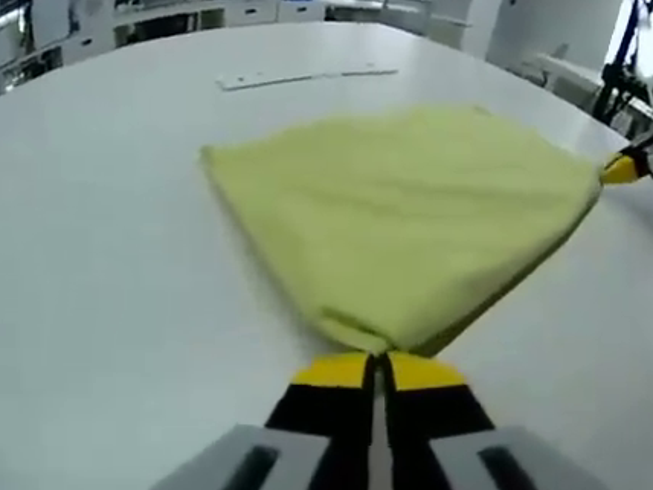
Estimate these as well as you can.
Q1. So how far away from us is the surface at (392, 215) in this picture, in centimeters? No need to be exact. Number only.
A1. 20

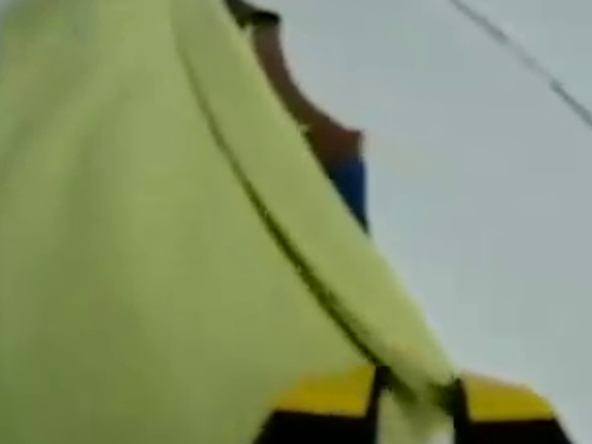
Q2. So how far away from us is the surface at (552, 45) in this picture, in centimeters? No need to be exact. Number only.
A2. 27

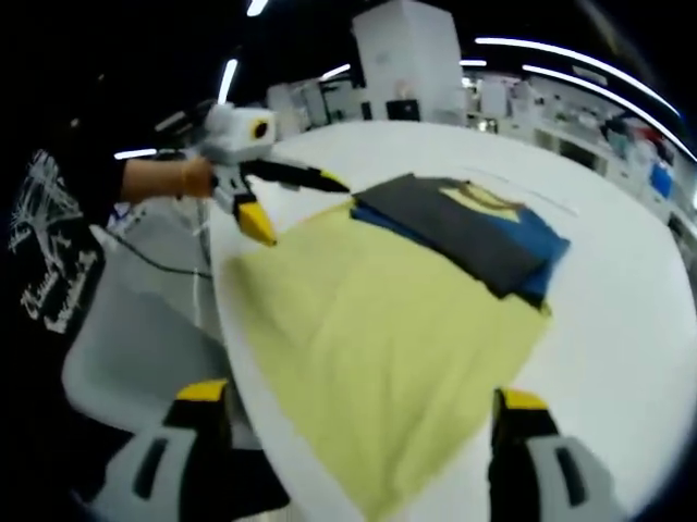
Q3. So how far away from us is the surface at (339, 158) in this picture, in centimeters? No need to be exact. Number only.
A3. 66

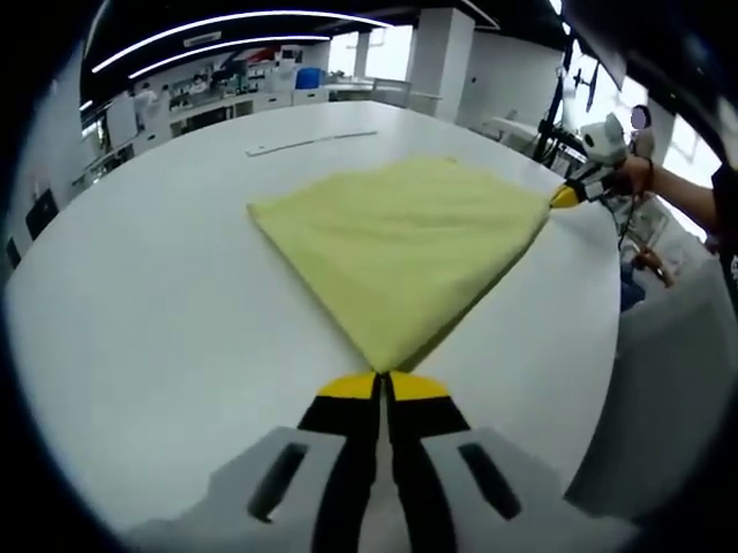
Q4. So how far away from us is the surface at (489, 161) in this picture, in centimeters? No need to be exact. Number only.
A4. 47

